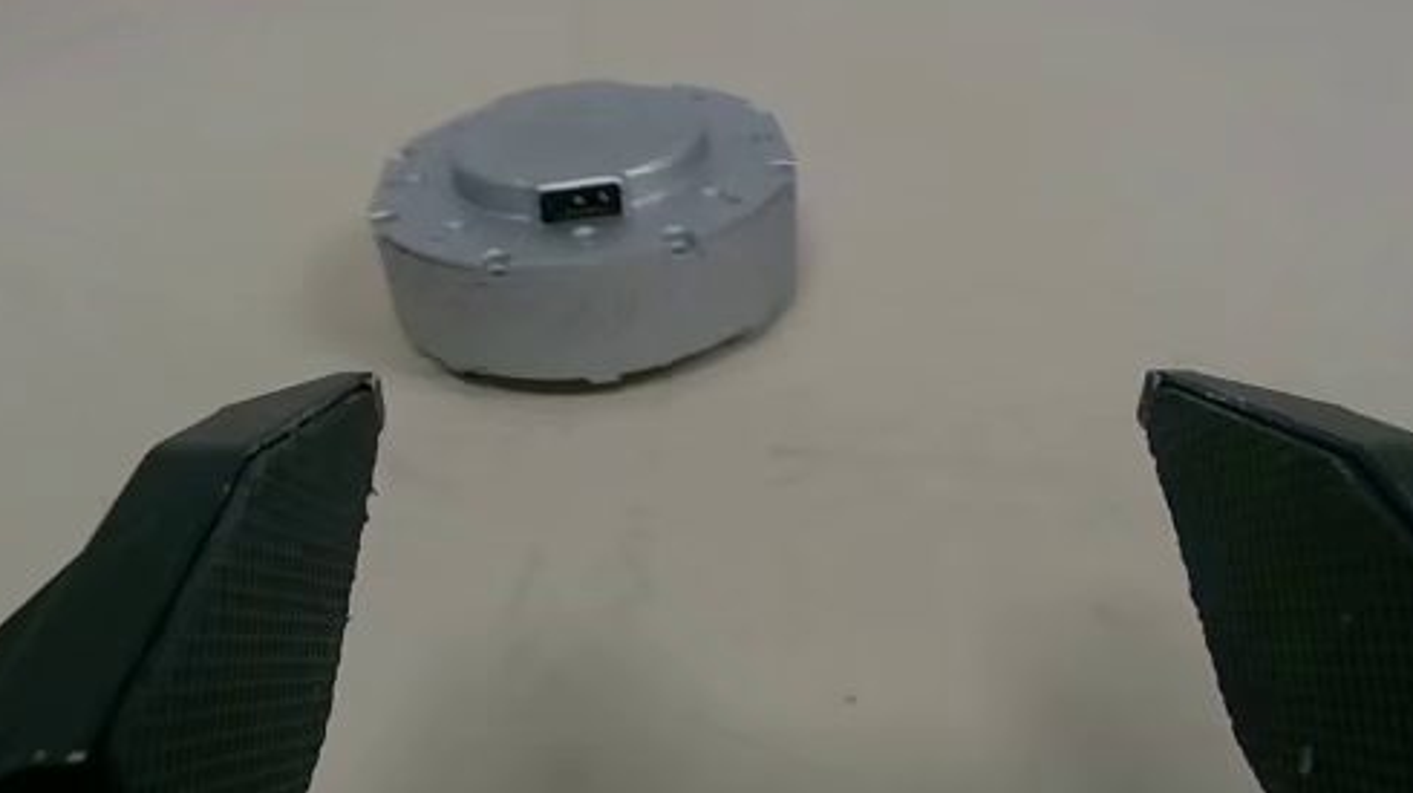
**Question:** I'd like to know the width of the lid.
**Answer:** Somewhere near 8.1cm.

**Question:** How wide is the motor housing, for grasping purposes?
**Answer:** Somewhere near 8.1cm.

**Question:** Find the depth of the lid.
**Answer:** Somewhere near 21.1cm.

